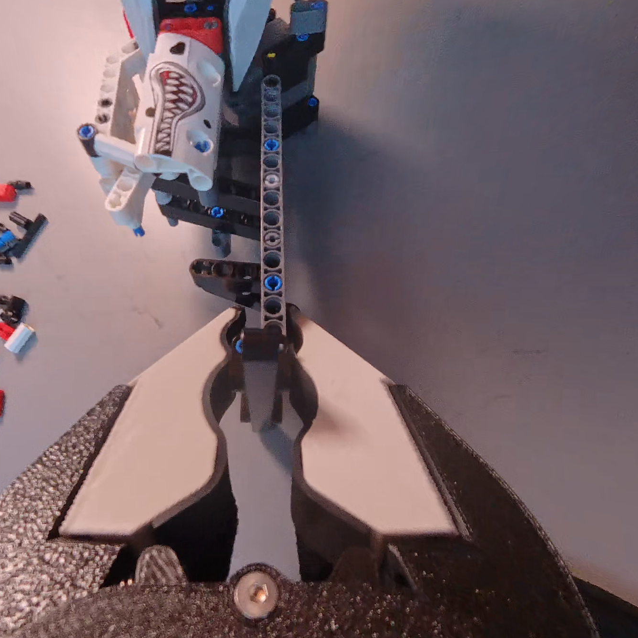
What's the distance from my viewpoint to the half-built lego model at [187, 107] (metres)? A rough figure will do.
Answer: about 0.13 metres
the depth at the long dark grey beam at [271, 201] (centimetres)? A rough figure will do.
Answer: about 13 centimetres
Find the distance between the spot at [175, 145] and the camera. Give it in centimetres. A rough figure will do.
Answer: about 12 centimetres
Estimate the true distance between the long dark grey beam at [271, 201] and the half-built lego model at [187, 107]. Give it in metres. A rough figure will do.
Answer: about 0.04 metres
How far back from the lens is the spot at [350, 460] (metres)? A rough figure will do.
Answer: about 0.08 metres
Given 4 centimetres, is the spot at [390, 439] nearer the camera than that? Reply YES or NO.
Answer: NO
